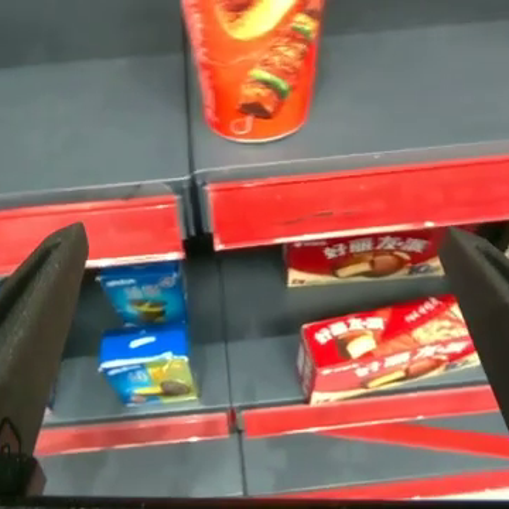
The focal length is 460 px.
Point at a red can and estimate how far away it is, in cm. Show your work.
Pixel: (258, 64)
Endpoints: (198, 71), (314, 71)
Size in the image = 314 - 198 = 116 px
True size ≈ 6.8 cm
Distance from the camera = focal length × true size / size in the image = 460 × 6.8 / 116 = 27.0 cm
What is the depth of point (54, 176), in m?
0.282
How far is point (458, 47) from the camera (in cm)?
34.3
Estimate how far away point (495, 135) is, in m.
0.287
